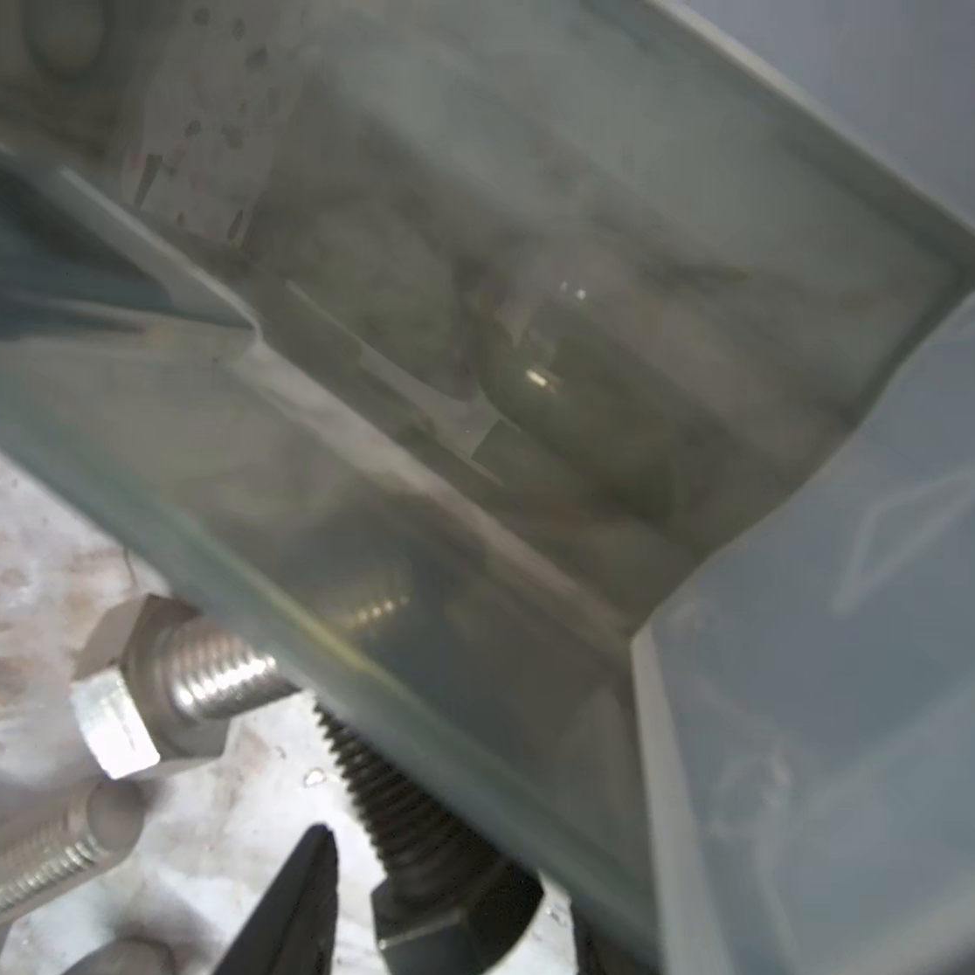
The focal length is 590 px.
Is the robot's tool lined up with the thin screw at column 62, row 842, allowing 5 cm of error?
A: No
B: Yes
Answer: A
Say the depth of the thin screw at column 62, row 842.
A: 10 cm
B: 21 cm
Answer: A
